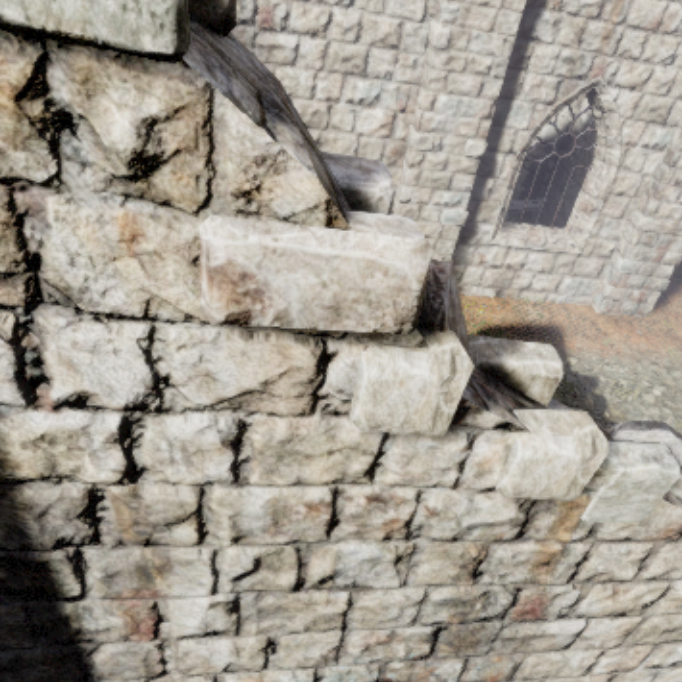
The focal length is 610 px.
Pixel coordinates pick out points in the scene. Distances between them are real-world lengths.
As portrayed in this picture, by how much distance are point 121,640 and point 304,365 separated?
202cm

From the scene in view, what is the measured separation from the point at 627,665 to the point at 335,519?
2.96 meters

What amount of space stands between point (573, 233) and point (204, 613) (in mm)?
11691

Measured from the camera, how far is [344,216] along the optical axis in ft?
6.56

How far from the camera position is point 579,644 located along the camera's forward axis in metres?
3.96

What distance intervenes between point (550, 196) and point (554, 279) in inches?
173

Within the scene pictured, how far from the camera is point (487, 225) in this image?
484 inches

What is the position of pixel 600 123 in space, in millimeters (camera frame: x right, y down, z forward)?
(4907, -4066, 11435)

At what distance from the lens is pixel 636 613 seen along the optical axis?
3775mm

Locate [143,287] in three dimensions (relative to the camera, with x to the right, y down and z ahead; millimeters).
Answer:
(-628, -168, 2030)

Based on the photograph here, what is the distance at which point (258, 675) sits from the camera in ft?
12.0

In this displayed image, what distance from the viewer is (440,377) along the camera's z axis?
7.48 feet

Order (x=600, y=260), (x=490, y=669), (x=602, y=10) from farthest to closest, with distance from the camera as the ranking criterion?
1. (x=600, y=260)
2. (x=602, y=10)
3. (x=490, y=669)

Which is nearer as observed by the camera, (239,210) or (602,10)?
(239,210)

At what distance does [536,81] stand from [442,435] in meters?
10.0

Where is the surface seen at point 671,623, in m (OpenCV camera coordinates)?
(2.23, 1.90, 3.92)

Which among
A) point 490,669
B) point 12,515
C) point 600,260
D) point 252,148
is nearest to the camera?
point 252,148

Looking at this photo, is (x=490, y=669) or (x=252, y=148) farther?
(x=490, y=669)

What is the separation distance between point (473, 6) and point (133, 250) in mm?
9456

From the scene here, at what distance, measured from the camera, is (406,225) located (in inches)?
81.5

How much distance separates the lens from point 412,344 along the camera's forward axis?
2287 millimetres

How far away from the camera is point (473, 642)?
12.3 ft

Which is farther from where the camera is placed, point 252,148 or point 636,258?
point 636,258
